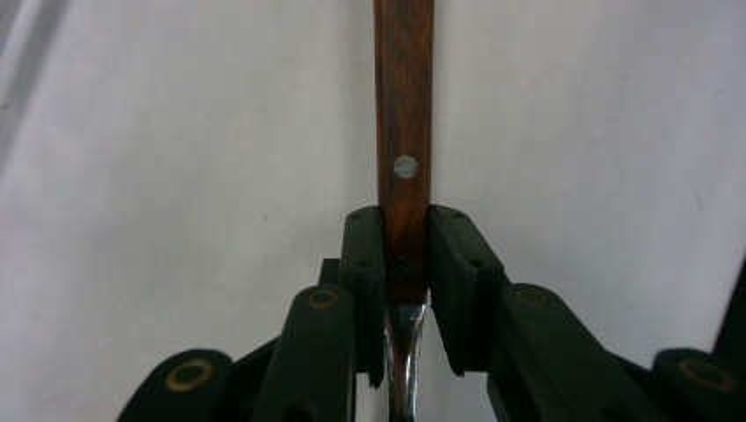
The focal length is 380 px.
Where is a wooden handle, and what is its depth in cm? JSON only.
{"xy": [407, 268], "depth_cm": 9.0}
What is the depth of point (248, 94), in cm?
11.7
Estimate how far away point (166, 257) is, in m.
0.116
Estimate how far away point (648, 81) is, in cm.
11.7
